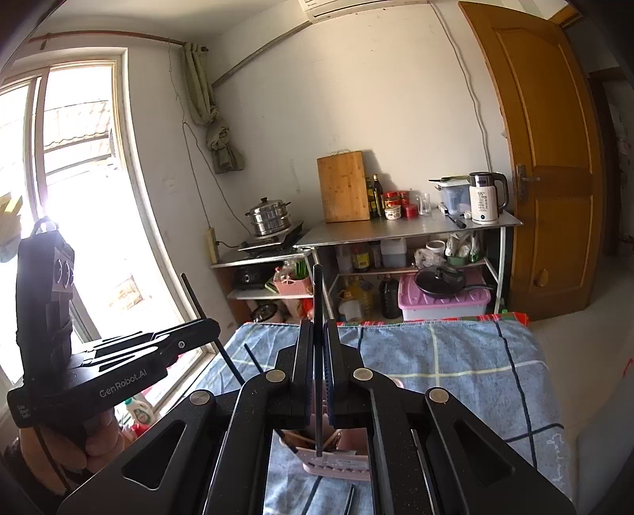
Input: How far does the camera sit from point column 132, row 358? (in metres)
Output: 0.098 metres
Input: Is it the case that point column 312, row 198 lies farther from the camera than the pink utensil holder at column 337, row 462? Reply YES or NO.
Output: YES
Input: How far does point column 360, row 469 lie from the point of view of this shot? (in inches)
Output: 9.2 inches
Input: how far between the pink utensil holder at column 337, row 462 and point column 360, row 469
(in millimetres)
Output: 39 millimetres
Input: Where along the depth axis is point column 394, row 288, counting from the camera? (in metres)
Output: 1.571 metres
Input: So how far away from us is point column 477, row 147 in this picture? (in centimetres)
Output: 112.3 centimetres
